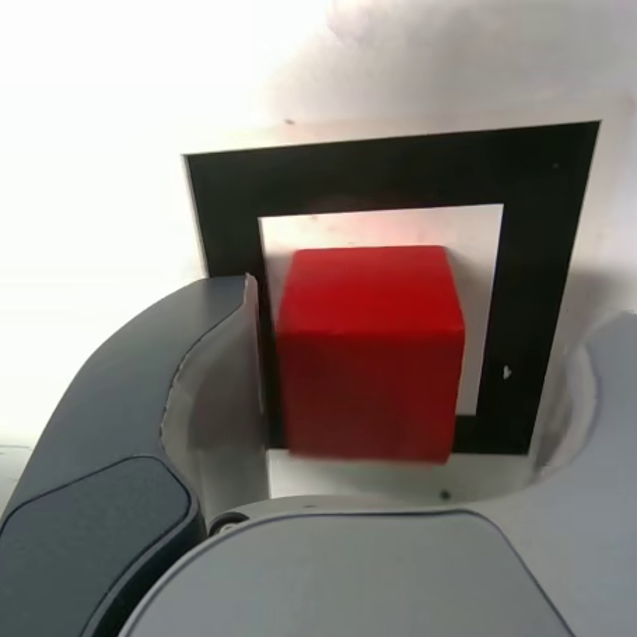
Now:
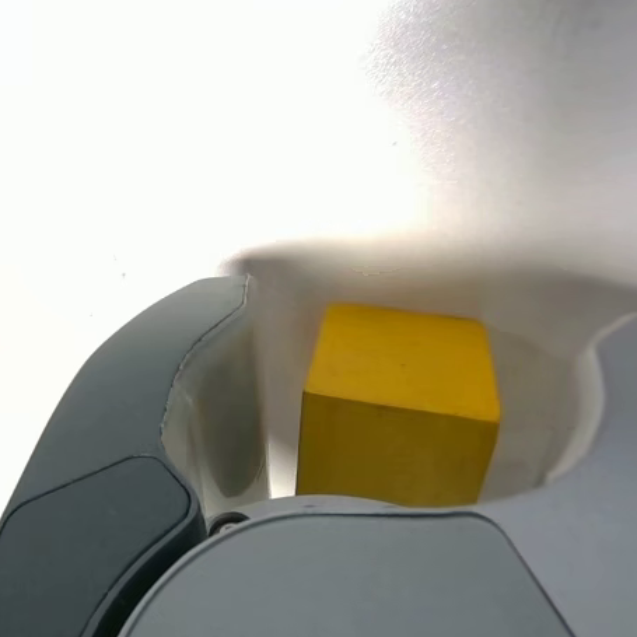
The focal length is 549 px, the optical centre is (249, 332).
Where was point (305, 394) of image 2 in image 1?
moved
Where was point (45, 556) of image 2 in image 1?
on the gripper
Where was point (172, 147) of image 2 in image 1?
out of view
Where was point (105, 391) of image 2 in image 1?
on the gripper
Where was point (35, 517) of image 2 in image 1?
on the gripper
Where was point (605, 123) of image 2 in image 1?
out of view
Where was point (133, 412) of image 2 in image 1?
on the gripper
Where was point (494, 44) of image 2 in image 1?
out of view
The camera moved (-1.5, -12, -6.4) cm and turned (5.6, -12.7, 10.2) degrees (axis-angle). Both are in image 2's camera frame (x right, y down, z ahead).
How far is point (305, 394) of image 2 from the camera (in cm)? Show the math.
Same point in image 1: it moved, so can't triangulate
Depth ≈ 11.6 cm
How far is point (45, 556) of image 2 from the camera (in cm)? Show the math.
Same point in image 1: it moves with the camera, so can't triangulate
Depth ≈ 6.4 cm
